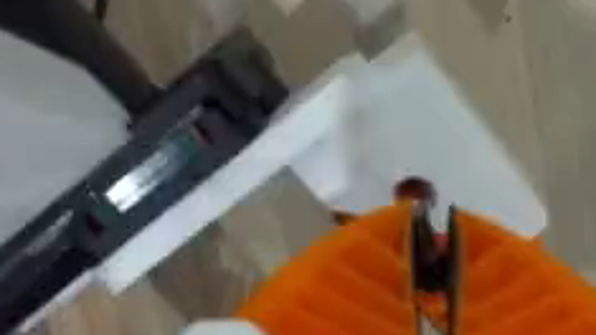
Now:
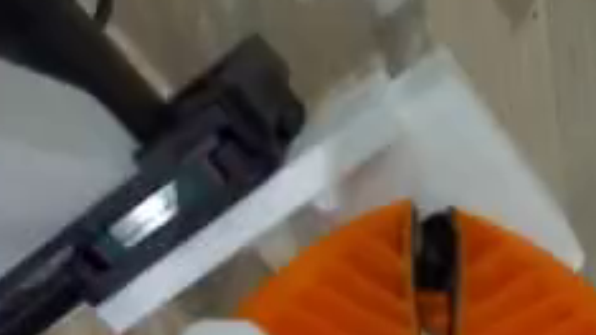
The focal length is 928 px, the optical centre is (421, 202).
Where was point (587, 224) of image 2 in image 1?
[562, 210]
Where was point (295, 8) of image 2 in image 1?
[281, 19]
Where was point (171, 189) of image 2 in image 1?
[161, 155]
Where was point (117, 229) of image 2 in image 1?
[113, 193]
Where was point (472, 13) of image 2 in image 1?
[450, 19]
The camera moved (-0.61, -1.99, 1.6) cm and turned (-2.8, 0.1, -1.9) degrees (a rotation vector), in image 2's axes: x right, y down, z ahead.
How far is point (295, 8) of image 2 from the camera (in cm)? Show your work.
Match in image 1: (281, 19)
Lens distortion: small
Without the rotation = (281, 19) rotated by (2.8, -0.1, 1.9) degrees = (285, -33)
Shift in y = -33 - 8 = -41 px
Pixels from centre = -33 - 202 = -235 px
Depth = (focal length * move down - pixels from centre * move ahead) / shift = (928 * (-1.99) - (-235) * 1.6) / (-41) = (-1846.72 - (-376)) / (-41) = -1470.72 / (-41) = 35.9 cm
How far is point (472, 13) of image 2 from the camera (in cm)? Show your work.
Match in image 1: (450, 19)
Lens distortion: small
Without the rotation = (450, 19) rotated by (2.8, -0.1, 1.9) degrees = (456, -28)
Shift in y = -28 - 13 = -41 px
Pixels from centre = -28 - 202 = -230 px
Depth = (focal length * move down - pixels from centre * move ahead) / shift = (928 * (-1.99) - (-230) * 1.6) / (-41) = (-1846.72 - (-368)) / (-41) = -1478.72 / (-41) = 36.1 cm
